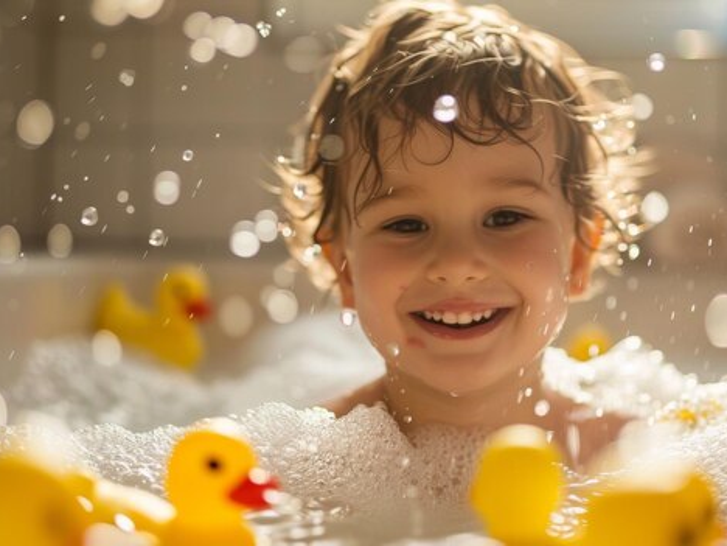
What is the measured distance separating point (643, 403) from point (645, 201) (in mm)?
968

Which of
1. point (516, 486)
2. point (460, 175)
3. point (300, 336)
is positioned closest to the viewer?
point (516, 486)

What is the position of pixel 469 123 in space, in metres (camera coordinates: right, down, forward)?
(0.11, -0.15, 1.19)

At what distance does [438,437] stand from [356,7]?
43.4 inches

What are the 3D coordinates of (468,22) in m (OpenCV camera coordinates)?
(0.12, -0.28, 1.33)

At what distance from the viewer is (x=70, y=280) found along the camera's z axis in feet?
6.70

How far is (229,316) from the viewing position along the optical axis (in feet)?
7.50

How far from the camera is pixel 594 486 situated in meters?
1.13

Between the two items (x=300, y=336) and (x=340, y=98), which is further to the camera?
(x=300, y=336)

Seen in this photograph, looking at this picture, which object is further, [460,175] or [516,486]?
[460,175]

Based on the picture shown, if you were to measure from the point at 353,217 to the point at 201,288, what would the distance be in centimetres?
82

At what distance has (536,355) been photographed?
4.25 feet

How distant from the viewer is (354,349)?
2.12 meters

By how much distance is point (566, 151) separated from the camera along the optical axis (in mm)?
1283

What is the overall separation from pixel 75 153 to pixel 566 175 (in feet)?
4.72

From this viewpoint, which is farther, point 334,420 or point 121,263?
point 121,263

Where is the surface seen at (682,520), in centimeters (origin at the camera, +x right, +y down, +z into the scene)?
(19, 15, 70)

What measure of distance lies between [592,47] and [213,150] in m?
0.81

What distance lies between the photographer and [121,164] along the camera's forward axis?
246 centimetres

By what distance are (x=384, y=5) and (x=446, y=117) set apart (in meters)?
0.46

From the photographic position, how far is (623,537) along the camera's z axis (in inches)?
28.0

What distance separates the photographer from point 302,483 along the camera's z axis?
3.64 feet

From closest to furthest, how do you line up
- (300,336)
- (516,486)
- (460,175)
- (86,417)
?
(516,486)
(460,175)
(86,417)
(300,336)
